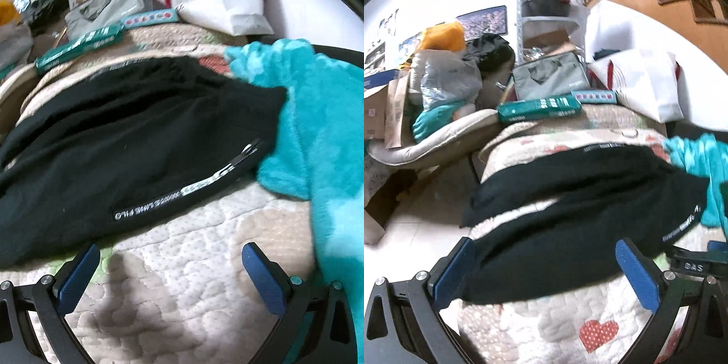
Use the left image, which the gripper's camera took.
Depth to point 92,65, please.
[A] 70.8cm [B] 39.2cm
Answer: B
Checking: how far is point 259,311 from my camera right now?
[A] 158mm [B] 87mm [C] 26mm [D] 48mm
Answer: B
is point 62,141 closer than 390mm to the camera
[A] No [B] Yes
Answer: B
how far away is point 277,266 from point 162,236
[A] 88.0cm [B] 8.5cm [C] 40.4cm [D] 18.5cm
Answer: B
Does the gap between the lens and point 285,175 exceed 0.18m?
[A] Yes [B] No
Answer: B
